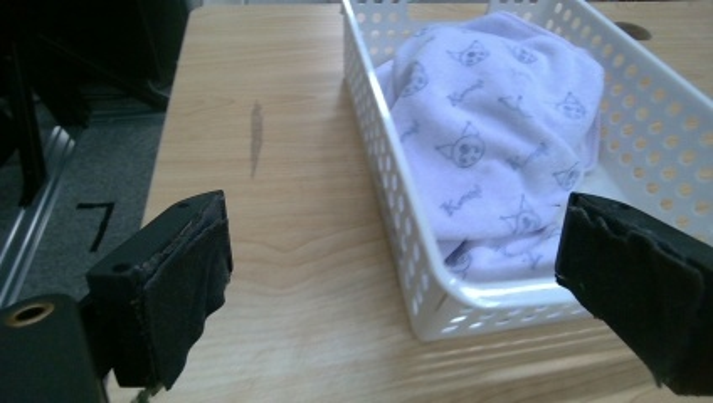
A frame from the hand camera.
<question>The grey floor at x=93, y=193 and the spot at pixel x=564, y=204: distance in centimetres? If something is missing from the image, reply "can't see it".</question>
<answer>118.7 cm</answer>
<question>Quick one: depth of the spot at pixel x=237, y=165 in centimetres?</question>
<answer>27.6 cm</answer>
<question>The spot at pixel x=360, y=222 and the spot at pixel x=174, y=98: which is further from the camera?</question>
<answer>the spot at pixel x=174, y=98</answer>
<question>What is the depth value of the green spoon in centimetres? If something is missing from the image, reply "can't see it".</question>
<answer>can't see it</answer>
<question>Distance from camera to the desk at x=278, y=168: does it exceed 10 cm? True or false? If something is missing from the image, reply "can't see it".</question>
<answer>true</answer>
